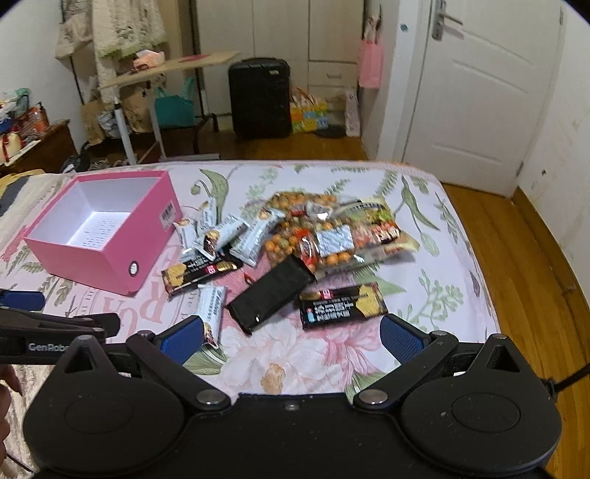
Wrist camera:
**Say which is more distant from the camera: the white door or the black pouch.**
The white door.

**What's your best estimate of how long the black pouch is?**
About 12.0cm.

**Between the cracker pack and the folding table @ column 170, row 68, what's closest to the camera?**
The cracker pack.

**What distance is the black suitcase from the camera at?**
About 146.2cm.

